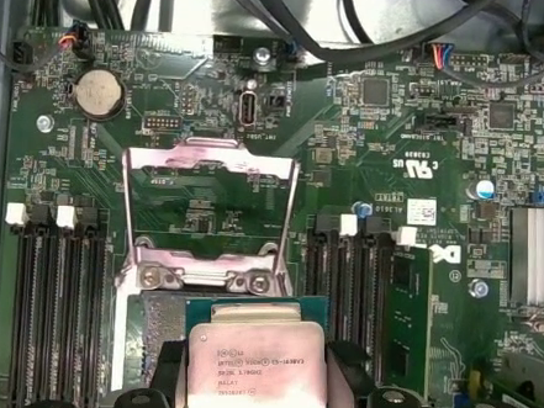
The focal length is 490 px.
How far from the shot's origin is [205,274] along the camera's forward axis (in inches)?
8.15

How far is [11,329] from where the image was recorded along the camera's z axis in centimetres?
20.2

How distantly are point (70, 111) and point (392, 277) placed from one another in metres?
0.156

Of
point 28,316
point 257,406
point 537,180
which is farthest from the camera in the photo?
point 537,180

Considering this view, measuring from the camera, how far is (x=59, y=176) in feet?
0.679

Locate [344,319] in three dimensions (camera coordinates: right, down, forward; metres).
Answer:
(0.031, 0.050, 0.217)

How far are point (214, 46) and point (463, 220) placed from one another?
0.135m

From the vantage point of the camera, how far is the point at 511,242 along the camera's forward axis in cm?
22.8

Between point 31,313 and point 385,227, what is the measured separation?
0.156m

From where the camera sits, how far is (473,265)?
0.744ft

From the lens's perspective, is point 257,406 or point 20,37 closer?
point 257,406

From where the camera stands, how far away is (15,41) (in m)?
0.195

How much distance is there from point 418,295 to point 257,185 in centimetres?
7.9

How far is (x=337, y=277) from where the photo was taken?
0.709 ft

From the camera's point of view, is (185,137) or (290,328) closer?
(290,328)

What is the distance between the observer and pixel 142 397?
0.364 feet

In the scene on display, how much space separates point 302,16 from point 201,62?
5.6 cm

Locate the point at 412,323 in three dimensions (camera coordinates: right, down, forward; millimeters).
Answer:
(54, 46, 197)

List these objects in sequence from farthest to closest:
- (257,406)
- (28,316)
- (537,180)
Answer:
(537,180) > (28,316) > (257,406)

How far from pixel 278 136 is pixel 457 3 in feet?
0.371

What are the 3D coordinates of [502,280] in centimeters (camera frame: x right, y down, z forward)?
(10.2, 3.4, 22.8)

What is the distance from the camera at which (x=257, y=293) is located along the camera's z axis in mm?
210

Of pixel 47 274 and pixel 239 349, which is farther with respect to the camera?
pixel 47 274
